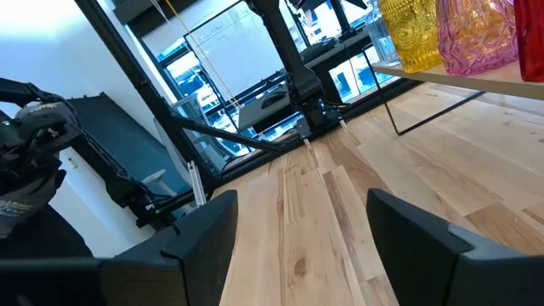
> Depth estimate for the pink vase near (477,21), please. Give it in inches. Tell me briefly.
8.7 inches, roughly.
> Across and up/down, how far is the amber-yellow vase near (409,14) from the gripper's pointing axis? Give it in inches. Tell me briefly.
Move 5.4 inches to the right and 3.7 inches up.
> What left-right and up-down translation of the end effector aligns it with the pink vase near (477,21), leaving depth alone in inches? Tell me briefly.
5.9 inches to the right and 3.1 inches up, roughly.
